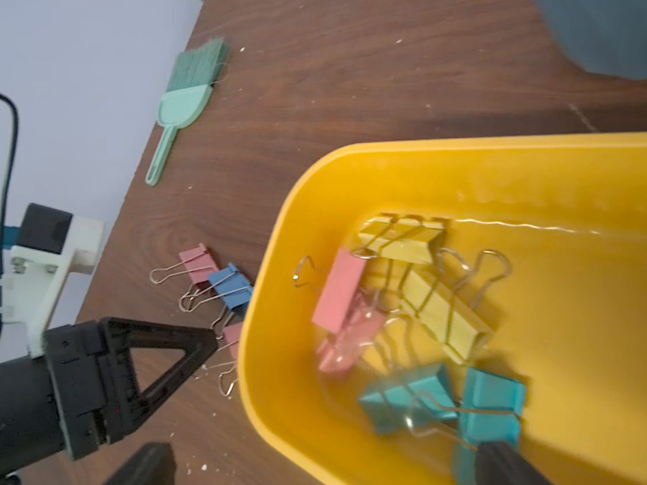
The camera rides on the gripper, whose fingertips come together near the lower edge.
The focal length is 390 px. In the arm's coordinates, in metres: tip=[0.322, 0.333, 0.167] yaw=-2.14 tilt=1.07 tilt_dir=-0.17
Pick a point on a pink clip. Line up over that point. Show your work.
Pink clip: pixel (330, 313)
Going straight down, the gripper lands at: (474, 467)
Gap right in the image ≈ -0.071 m
Gap up in the image ≈ 0.084 m
Image right, in the arm's axes = (cos(yaw), sin(yaw)) = (cos(-2.14), sin(-2.14)) = (-0.539, -0.842)
Image up, in the arm's axes = (-sin(yaw), cos(yaw)) = (0.842, -0.539)
Move = gap right × image right + gap up × image up = -0.071 × (-0.539, -0.842) + 0.084 × (0.842, -0.539) = (0.109, 0.015) m
Goal = tip + move = (0.322, 0.333) + (0.109, 0.015) = (0.431, 0.348) m
Length of the move = √(0.109² + 0.015²) = 0.110 m
Lined up already (within 0.02 m)? 0.110 ≥ 0.02, so no
